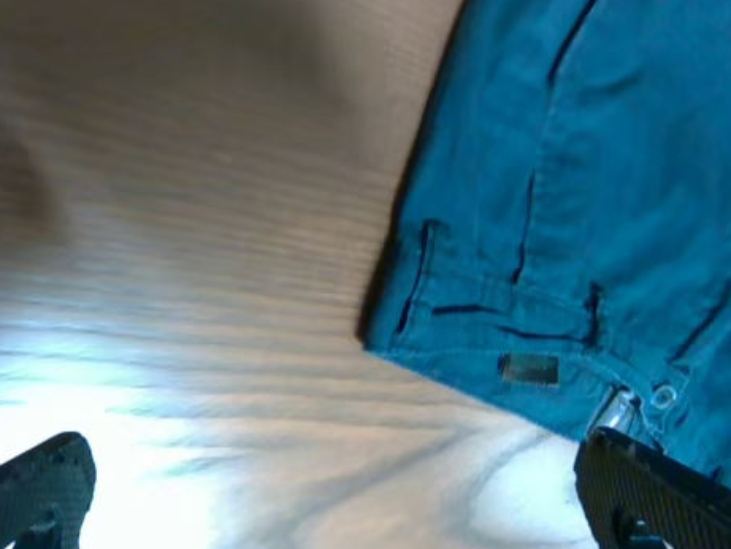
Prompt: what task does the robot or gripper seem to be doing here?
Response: Handling or folding a garment

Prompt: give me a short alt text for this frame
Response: Blue garment on a wood-grain surface

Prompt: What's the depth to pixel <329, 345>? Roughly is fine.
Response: Roughly 19 centimetres

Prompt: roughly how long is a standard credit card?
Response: About 8.6 cm

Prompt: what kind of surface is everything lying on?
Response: It's a light brown surface with a visible wood grain and a bright glare at the lower left.

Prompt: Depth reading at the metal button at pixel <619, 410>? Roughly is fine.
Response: Roughly 29 centimetres

